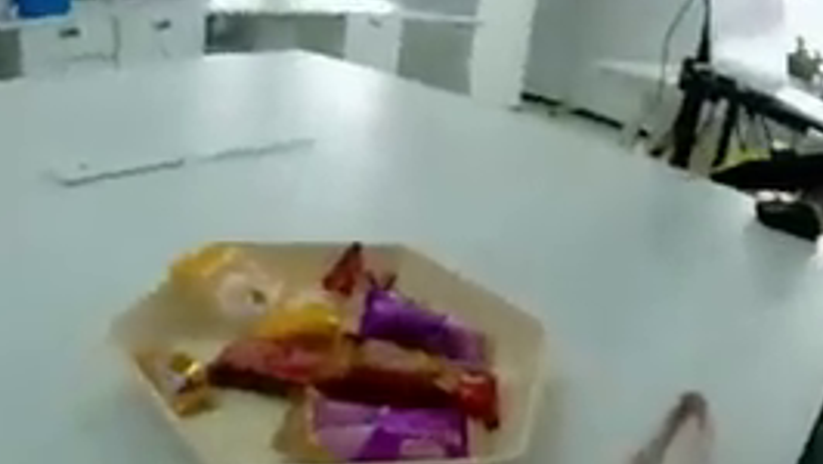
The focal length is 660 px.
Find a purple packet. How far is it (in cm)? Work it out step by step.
Location: (391, 320)
Edge pixels: (362, 310), (488, 341)
Span in pixels = √((488 − 362)² + (341 − 310)²) = 130 px
True span ≈ 6.7 cm
Distance from the camera = focal length × true span / span in pixels = 660 × 6.7 / 130 = 34.0 cm
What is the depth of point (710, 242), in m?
0.59
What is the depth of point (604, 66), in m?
2.33
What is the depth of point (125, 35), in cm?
229.3
